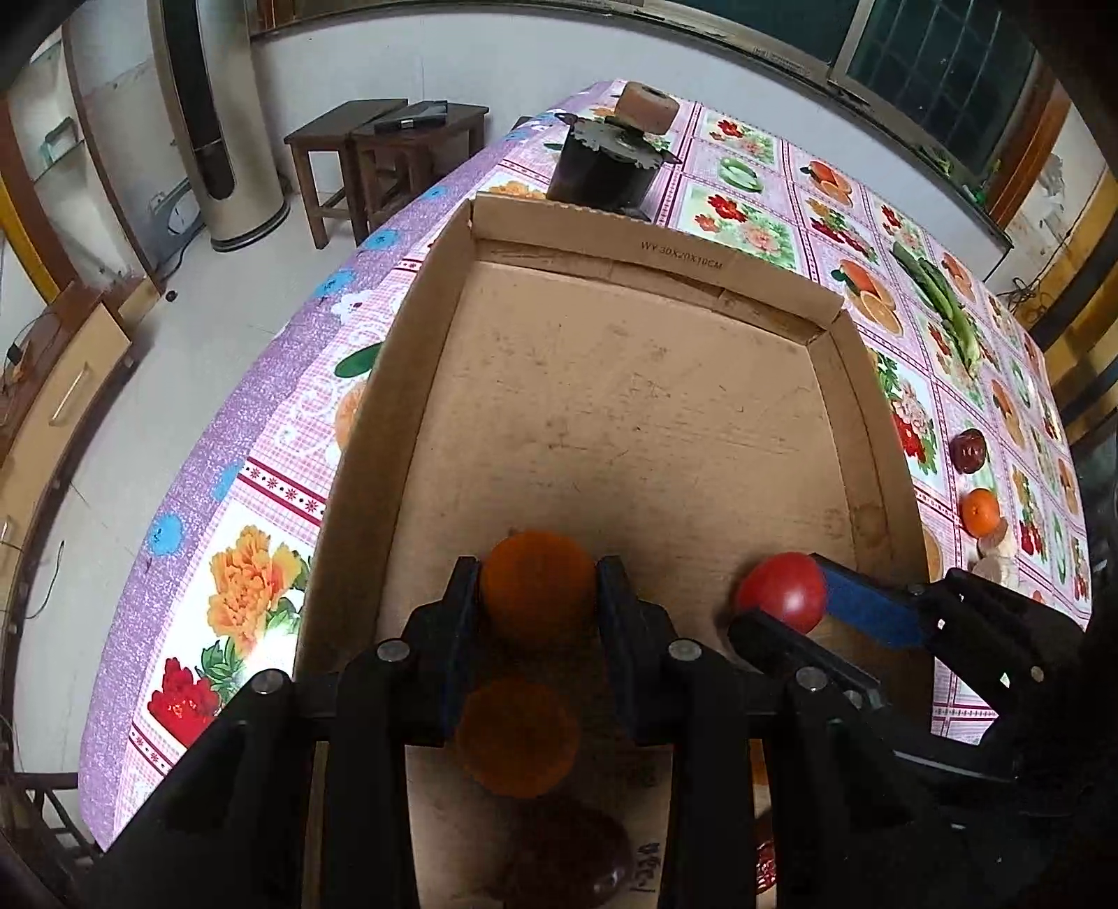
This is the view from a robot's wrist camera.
What's the actual width across the orange? Give it in cm. No need to be exact. Just the number. Answer: 3
closer to camera: the tablecloth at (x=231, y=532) or the cardboard box? Answer: tablecloth
What distance is the orange from the camera at? Give it in cm. No need to be exact. Just the number. Answer: 11
